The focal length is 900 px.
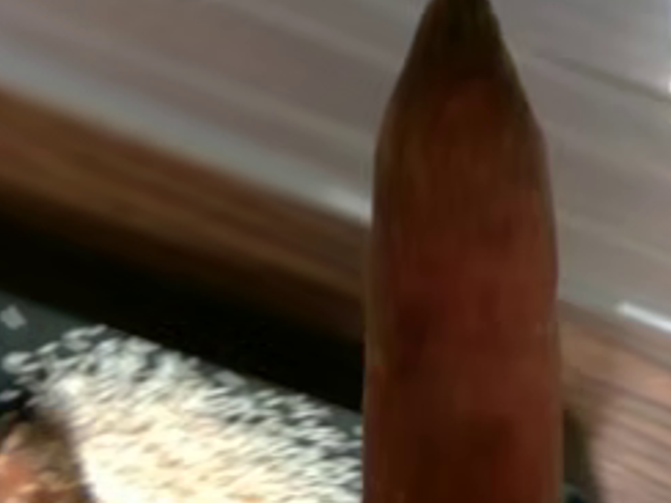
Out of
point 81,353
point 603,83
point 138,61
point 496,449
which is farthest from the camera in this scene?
point 81,353

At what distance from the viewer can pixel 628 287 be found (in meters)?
0.22

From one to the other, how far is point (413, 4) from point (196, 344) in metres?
0.11

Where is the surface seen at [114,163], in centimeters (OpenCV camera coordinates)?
(-5.7, -2.3, 24.7)

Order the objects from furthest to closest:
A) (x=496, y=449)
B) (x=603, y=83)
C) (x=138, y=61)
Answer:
(x=138, y=61)
(x=603, y=83)
(x=496, y=449)

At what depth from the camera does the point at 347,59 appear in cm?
22.0

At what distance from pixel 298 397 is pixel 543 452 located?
0.620 ft

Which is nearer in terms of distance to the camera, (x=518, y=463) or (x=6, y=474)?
(x=518, y=463)

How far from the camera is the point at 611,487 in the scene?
247 mm

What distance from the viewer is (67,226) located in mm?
259

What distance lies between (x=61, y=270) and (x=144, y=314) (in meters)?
0.03

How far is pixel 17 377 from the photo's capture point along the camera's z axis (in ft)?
0.91

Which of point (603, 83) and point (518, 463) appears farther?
point (603, 83)

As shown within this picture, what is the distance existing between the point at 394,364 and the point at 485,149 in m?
0.02

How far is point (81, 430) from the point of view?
0.28m

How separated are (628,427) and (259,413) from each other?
0.10 m

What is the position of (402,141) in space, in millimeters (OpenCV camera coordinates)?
(6, -9, 75)

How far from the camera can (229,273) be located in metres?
0.25

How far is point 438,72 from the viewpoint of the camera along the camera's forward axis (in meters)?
0.07

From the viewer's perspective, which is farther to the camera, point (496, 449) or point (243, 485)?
point (243, 485)

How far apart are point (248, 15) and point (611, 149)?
0.307 ft

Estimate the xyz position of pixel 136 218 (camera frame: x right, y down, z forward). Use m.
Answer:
(-0.053, -0.009, 0.252)

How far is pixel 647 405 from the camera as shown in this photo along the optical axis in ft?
0.77
